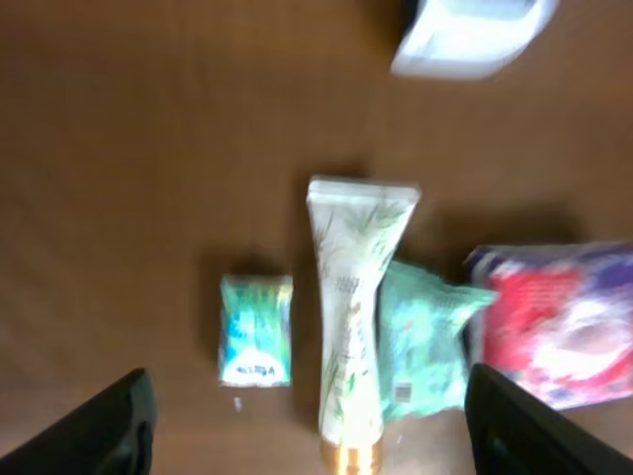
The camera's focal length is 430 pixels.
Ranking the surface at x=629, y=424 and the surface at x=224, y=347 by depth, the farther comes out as the surface at x=629, y=424.
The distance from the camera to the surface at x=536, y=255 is 31.9 cm.
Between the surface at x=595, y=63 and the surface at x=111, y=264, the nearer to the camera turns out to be the surface at x=111, y=264.
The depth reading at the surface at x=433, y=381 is 32.4 cm.
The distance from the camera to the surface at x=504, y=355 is 31.6 cm.
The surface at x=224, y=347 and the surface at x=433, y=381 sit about 15.9 cm from each other.
